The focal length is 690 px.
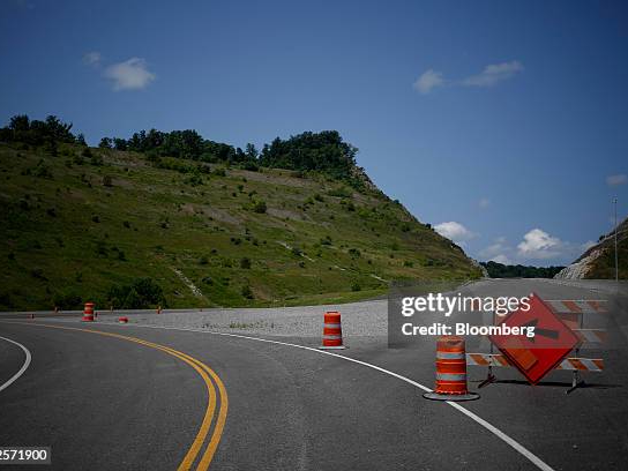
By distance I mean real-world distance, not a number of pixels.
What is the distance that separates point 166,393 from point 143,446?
461 cm

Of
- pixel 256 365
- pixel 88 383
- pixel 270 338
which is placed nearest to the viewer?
pixel 88 383

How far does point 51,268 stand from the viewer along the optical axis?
63463 millimetres

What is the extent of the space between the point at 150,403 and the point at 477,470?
657cm

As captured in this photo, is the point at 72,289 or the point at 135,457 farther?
the point at 72,289

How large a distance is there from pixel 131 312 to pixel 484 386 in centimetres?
4292

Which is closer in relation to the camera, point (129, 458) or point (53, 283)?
point (129, 458)

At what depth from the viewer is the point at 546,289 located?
5022cm

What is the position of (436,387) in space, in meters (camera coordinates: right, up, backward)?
(2.23, -2.75, -12.47)

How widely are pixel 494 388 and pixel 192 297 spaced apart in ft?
182

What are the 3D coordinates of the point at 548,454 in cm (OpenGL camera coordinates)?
(278, -259, -813)

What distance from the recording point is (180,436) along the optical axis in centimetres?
930

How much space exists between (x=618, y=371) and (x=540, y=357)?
3.02 m

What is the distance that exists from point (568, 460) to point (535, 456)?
369 millimetres

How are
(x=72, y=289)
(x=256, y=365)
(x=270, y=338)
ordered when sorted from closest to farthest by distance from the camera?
(x=256, y=365) → (x=270, y=338) → (x=72, y=289)

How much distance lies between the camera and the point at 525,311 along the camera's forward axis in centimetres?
1349

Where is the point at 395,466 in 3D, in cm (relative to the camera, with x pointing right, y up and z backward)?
(90, -257, -764)

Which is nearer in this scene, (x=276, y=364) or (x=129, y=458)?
(x=129, y=458)

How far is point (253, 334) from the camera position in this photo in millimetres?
29479

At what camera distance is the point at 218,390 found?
44.3 feet

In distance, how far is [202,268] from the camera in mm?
76820

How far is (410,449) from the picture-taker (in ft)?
27.7

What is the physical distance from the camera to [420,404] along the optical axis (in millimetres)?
11560
